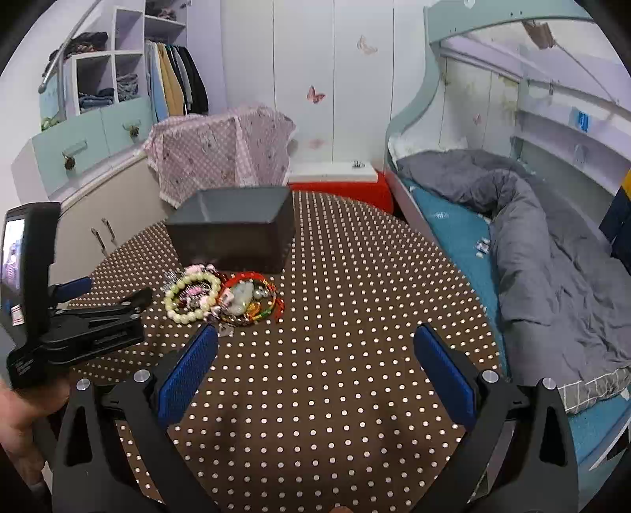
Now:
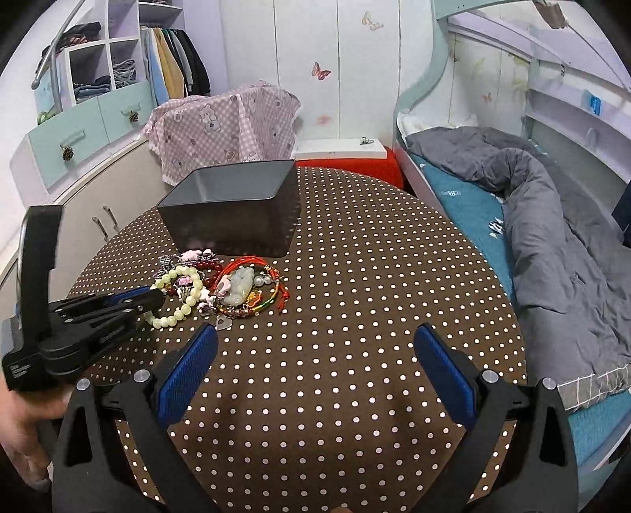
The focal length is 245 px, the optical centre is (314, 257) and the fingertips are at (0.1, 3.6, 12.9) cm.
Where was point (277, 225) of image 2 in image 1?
[275, 245]
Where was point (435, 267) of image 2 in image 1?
[419, 290]
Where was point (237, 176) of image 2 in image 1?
[238, 199]
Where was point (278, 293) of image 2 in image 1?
[275, 305]
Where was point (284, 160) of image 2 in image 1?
[281, 186]
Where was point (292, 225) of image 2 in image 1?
[287, 245]
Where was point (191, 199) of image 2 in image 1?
[195, 219]
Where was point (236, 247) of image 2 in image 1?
[237, 263]
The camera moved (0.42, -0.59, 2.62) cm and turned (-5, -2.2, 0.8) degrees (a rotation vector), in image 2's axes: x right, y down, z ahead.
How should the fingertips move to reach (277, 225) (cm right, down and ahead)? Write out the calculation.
In image 1: (275, 245)
Lens distortion: small
Corrected for the turn = (275, 245) rotated by (5, 2.2, -0.8) degrees = (284, 224)
Disparity in x = 284 - 277 = 7 px, too small to triangulate
Estimated depth ≈ 22.3 cm
Right of the camera = (x - centre x) * depth / focal length = (277 - 314) * 22.3 / 245 = -3.4 cm
Down from the camera = (y - centre y) * depth / focal length = (225 - 257) * 22.3 / 245 = -2.9 cm
From the fingertips = (right, down, depth) - fingertips = (-3.4, -2.9, 22.3) - (0.1, 3.6, 12.9) = (-3.5, -6.5, 9.4) cm
Between the fingers? no
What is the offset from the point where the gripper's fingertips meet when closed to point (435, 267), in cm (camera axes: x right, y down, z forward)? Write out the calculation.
In image 1: (419, 290)
Lens distortion: small
Corrected for the turn = (419, 290) rotated by (5, 2.2, -0.8) degrees = (430, 267)
Disparity in x = 430 - 435 = -5 px, too small to triangulate
Estimated depth ≈ 22.2 cm
Right of the camera ≈ 12.0 cm
Down from the camera ≈ 0.9 cm
From the fingertips = (right, down, depth) - fingertips = (12.0, 0.9, 22.2) - (0.1, 3.6, 12.9) = (11.9, -2.7, 9.3) cm
Between the fingers? no
